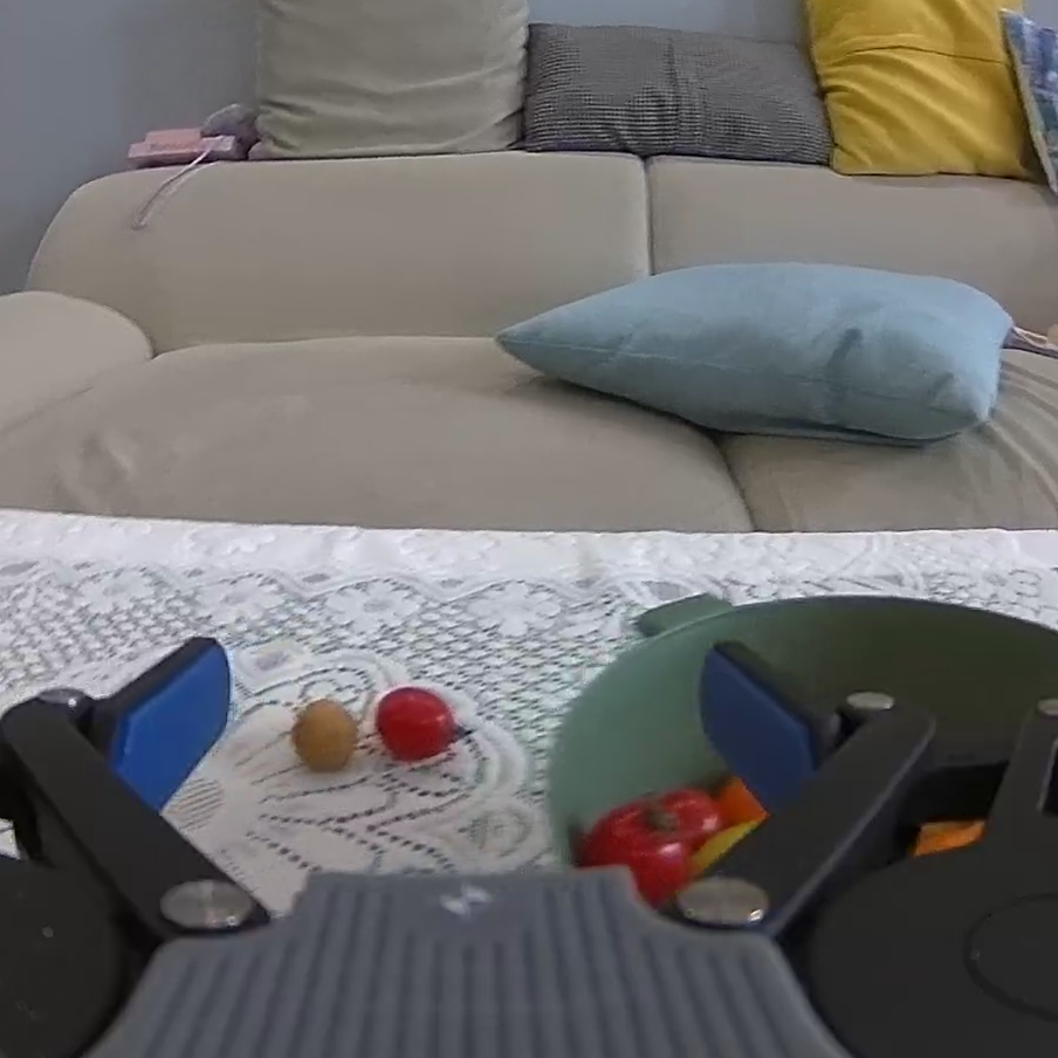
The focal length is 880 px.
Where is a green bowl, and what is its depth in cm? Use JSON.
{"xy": [925, 651], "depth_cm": 26.0}
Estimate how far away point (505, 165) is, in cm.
126.9
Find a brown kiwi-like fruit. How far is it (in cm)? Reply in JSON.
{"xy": [324, 735], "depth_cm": 31.5}
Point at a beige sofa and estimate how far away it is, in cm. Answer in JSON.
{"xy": [363, 382], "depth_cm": 87.6}
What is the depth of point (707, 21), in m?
1.317
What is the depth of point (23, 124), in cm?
146.0
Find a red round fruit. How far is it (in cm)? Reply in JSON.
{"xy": [416, 723], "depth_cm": 32.1}
